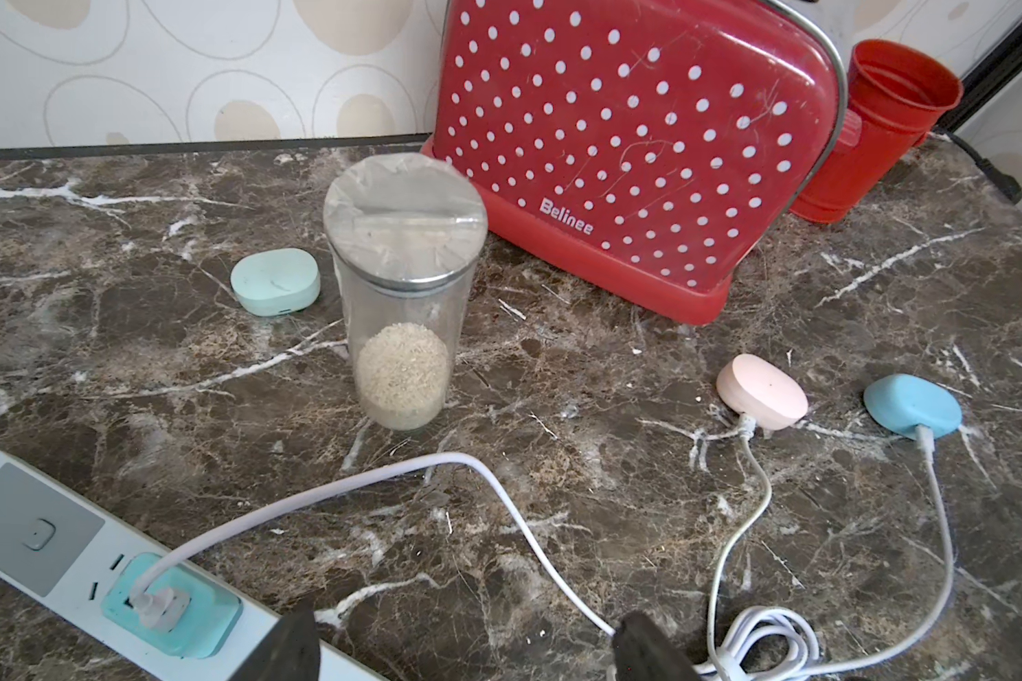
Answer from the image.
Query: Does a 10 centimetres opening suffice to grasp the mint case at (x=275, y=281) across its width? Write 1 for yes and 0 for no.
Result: 1
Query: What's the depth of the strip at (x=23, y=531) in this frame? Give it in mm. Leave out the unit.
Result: 231
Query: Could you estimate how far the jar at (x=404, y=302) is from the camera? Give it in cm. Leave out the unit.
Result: 19.0
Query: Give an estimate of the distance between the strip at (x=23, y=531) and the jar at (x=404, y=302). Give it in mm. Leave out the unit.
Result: 224
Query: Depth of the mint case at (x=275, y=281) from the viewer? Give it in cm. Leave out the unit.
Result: 32.3
